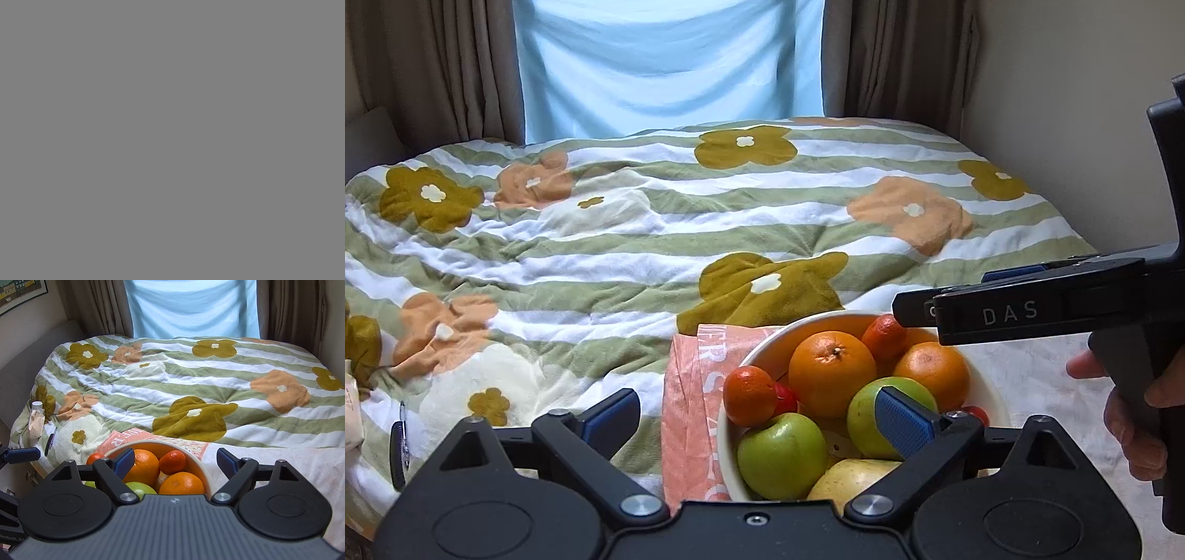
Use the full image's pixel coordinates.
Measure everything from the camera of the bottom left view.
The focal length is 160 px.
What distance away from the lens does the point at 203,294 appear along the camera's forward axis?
102.2 cm

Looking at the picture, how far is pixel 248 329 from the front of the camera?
1.152 metres

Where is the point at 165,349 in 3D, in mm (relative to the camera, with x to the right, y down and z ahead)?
(-56, -396, 936)

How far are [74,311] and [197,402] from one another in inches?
57.75

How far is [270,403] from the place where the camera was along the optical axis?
52.7cm

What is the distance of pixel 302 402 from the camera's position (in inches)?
20.33

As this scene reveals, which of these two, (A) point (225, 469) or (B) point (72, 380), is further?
(B) point (72, 380)

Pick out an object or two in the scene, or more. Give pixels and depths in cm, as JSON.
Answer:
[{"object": "bowl", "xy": [195, 459], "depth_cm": 21.4}, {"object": "tangerine", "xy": [172, 462], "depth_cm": 20.7}]

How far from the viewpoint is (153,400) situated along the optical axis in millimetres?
678

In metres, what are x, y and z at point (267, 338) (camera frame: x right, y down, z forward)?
(0.764, -0.614, 1.058)

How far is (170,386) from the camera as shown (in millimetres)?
717

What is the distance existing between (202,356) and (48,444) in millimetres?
914

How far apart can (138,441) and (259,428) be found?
41.3 centimetres

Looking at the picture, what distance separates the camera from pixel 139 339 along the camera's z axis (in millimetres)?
1109

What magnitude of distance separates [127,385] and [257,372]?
2.138 feet

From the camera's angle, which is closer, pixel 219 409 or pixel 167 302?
pixel 219 409

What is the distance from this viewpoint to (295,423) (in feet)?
1.538

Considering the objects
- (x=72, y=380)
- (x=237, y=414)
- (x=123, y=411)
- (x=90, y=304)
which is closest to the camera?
(x=237, y=414)
